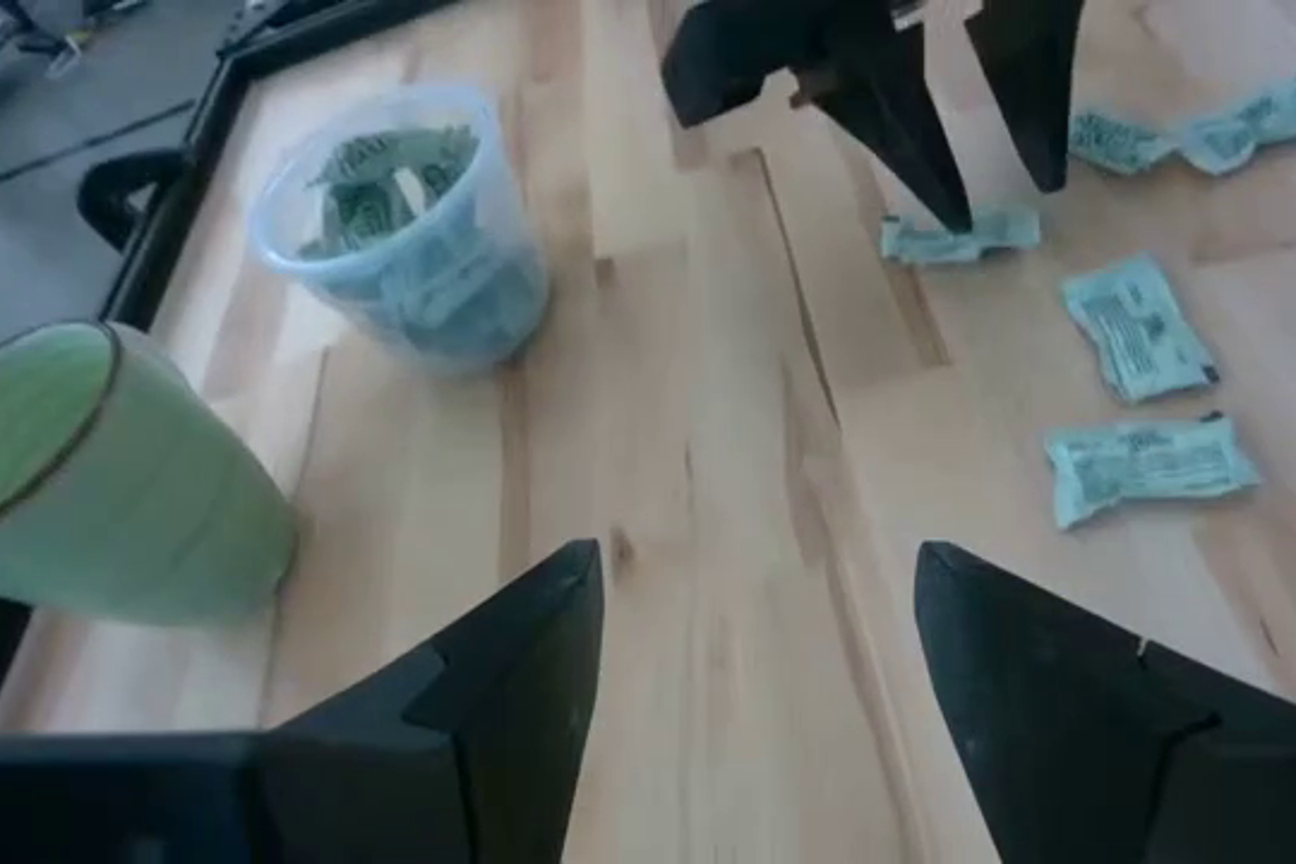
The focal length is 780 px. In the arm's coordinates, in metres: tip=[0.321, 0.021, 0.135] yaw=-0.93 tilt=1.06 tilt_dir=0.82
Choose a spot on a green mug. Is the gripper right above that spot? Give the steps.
Green mug: at (104, 507)
Where the gripper would land: (874, 809)
Offset right in the image: about -0.208 m
Offset up in the image: about 0.077 m
Image right, in the arm's axes = (cos(yaw), sin(yaw)) = (cos(-0.93), sin(-0.93)) = (0.598, -0.802)
Image up, in the arm's axes = (-sin(yaw), cos(yaw)) = (0.802, 0.598)
Move = offset right * image right + offset up * image up = -0.208 * (0.598, -0.802) + 0.077 * (0.802, 0.598) = (-0.063, 0.213) m
Goal = tip + move = (0.321, 0.021) + (-0.063, 0.213) = (0.258, 0.234) m
Distance to move = sqrt((-0.063)^2 + 0.213^2) = 0.222 m
Lined up (within 0.02 m)? 0.222 >= 0.02, so no
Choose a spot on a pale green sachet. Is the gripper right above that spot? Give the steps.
Pale green sachet: at (1160, 457)
Where the gripper would land: (874, 809)
Offset right in the image: about 0.099 m
Offset up in the image: about 0.087 m
Image right, in the arm's axes = (cos(yaw), sin(yaw)) = (cos(-0.93), sin(-0.93)) = (0.598, -0.802)
Image up, in the arm's axes = (-sin(yaw), cos(yaw)) = (0.802, 0.598)
Move = offset right * image right + offset up * image up = 0.099 * (0.598, -0.802) + 0.087 * (0.802, 0.598) = (0.129, -0.027) m
Goal = tip + move = (0.321, 0.021) + (0.129, -0.027) = (0.450, -0.006) m
Distance to move = sqrt(0.129^2 + (-0.027)^2) = 0.132 m
Lined up (within 0.02 m)? 0.132 >= 0.02, so no
